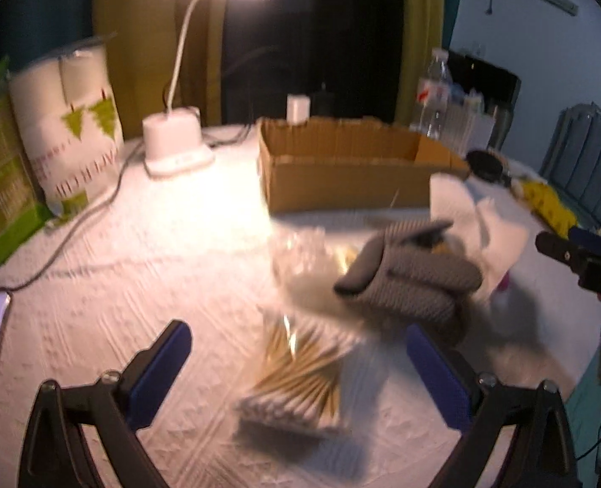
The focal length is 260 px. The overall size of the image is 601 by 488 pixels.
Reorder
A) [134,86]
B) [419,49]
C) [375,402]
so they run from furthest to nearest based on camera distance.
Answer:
1. [419,49]
2. [134,86]
3. [375,402]

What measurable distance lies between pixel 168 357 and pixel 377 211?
271 millimetres

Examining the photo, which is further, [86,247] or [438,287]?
[86,247]

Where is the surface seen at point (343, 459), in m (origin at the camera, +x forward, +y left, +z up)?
(0.113, -0.026, -0.127)

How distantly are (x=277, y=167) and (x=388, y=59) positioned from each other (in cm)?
102.8

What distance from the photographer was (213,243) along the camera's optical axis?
23.6cm

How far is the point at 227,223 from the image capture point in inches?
10.19

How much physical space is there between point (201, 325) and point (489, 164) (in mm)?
545

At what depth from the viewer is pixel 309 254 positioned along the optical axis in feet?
0.630

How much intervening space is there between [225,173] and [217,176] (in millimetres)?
14

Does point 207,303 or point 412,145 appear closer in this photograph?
point 207,303

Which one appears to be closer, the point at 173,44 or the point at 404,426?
the point at 404,426

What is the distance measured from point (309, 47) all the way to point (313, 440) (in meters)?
0.997

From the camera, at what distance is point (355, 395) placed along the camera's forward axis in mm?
145

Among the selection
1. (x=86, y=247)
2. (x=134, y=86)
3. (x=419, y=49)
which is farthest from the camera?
(x=419, y=49)

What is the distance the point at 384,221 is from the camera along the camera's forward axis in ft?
0.934

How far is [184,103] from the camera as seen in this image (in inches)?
19.24

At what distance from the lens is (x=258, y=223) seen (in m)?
0.264

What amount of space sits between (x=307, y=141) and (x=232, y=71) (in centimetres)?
55.2

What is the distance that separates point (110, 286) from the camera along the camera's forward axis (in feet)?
0.599

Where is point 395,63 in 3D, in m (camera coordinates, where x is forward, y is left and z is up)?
(0.831, -0.396, 0.750)

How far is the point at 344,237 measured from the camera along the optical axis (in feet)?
0.850

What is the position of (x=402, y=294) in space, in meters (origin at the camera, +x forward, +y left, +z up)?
(0.148, -0.063, -0.030)
